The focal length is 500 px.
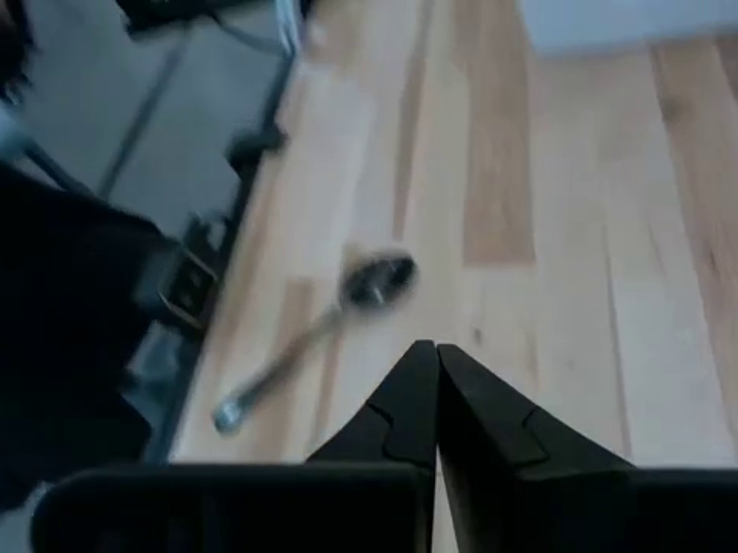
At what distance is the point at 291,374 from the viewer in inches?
12.94

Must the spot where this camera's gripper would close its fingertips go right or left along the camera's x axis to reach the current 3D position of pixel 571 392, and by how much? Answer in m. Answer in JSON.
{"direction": "right", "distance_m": 0.093}

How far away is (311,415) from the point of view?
0.307 metres

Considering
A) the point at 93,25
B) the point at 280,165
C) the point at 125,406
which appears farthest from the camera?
the point at 93,25

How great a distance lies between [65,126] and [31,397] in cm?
214.1

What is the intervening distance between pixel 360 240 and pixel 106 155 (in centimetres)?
214.7

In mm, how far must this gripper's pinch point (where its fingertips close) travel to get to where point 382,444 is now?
48

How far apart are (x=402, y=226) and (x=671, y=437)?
210mm

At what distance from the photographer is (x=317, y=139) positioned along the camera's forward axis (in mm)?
445

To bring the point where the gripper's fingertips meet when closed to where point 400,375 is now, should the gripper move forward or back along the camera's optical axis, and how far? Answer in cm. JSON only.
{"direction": "back", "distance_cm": 2.2}

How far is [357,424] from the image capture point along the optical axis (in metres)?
0.068

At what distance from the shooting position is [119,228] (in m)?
0.864

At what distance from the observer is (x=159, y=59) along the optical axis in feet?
8.091

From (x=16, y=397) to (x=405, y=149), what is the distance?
2.212 feet

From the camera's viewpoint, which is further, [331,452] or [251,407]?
[251,407]

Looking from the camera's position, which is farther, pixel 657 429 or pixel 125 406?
pixel 125 406

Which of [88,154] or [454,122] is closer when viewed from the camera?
[454,122]

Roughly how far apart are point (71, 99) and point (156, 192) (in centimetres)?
114.7

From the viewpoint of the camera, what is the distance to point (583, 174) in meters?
0.330

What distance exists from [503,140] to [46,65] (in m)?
3.361

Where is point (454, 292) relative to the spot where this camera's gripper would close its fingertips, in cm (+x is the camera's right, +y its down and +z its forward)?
(4.0, -0.9, 20.9)

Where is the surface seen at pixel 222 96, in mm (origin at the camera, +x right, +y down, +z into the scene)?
(-602, -744, 2081)

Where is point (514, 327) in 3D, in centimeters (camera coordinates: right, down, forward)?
(8.6, 3.1, 29.1)

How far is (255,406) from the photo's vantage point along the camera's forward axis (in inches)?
12.79

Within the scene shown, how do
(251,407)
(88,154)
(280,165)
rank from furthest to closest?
1. (88,154)
2. (280,165)
3. (251,407)

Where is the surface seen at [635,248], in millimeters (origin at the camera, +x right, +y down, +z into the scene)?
(160, -17, 290)

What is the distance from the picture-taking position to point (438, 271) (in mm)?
330
